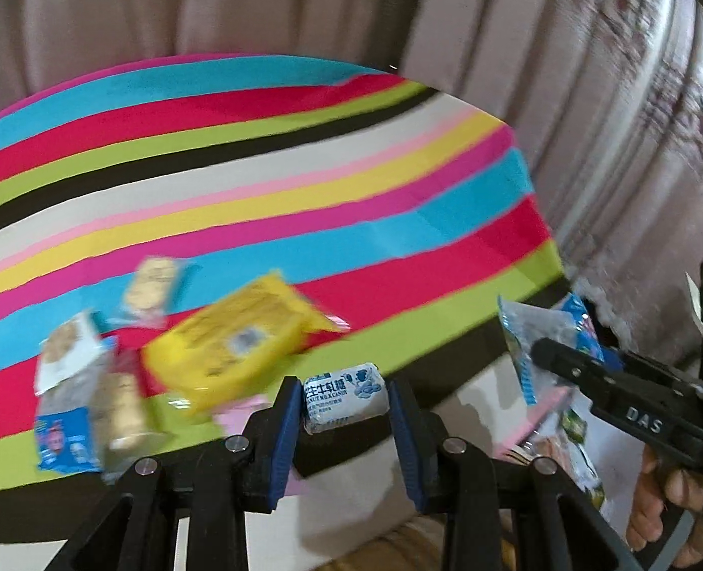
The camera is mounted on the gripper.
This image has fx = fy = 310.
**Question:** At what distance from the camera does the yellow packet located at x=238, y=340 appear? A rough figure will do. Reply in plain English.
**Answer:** It's roughly 18 centimetres from the lens.

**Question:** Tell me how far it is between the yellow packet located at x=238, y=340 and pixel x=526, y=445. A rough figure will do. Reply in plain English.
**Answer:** It comes to 25 centimetres.

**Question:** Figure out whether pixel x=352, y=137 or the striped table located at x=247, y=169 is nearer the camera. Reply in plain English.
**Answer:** The striped table located at x=247, y=169, it seems.

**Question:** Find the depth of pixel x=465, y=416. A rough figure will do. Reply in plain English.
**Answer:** Maybe 22 centimetres.

